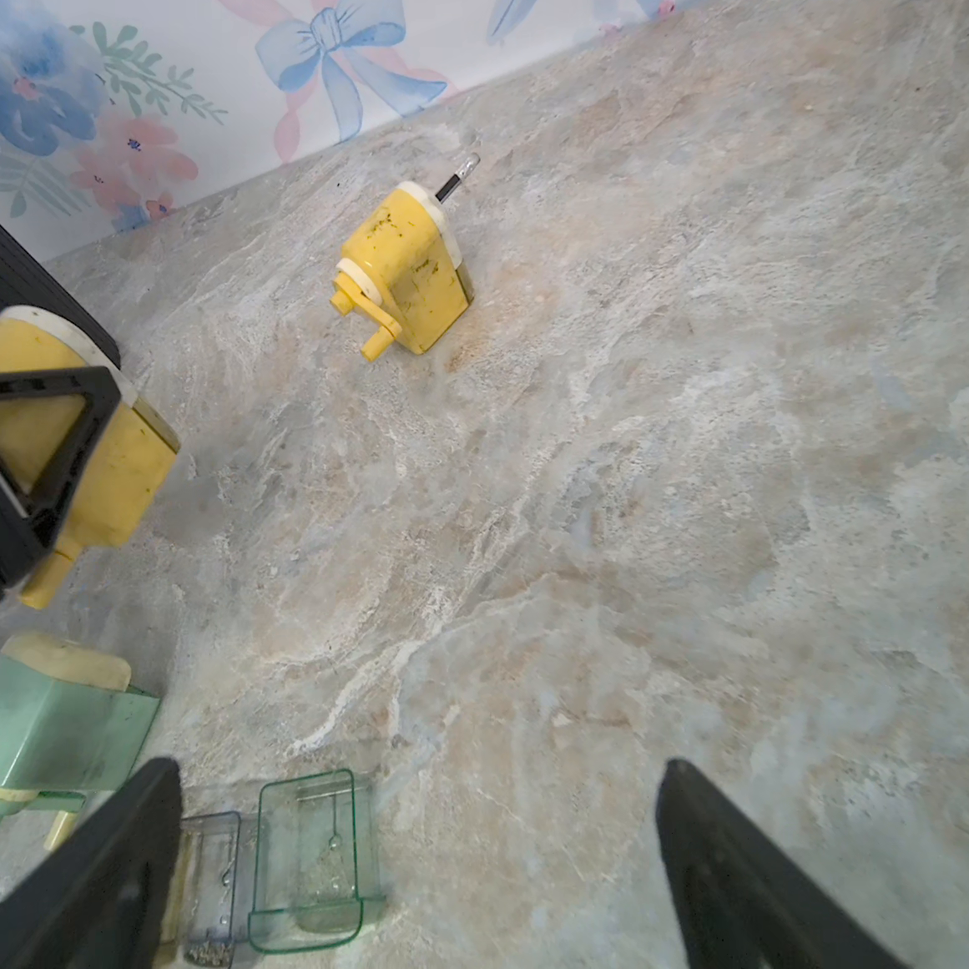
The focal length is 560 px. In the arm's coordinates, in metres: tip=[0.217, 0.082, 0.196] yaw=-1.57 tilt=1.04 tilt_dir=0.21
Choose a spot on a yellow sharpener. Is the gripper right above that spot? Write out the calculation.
Yellow sharpener: at (31, 340)
Where the gripper would land: (577, 816)
Offset right in the picture ≈ -0.170 m
Offset up in the picture ≈ 0.149 m
Picture right, in the arm's axes = (cos(yaw), sin(yaw)) = (cos(-1.57), sin(-1.57)) = (0.001, -1.000)
Picture up, in the arm's axes = (-sin(yaw), cos(yaw)) = (1.000, 0.001)
Move = offset right × picture right + offset up × picture up = -0.170 × (0.001, -1.000) + 0.149 × (1.000, 0.001) = (0.149, 0.170) m
Target = tip + move = (0.217, 0.082) + (0.149, 0.170) = (0.366, 0.252) m
Length of the move = √(0.149² + 0.170²) = 0.226 m
Lined up (within 0.02 m)? 0.226 ≥ 0.02, so no
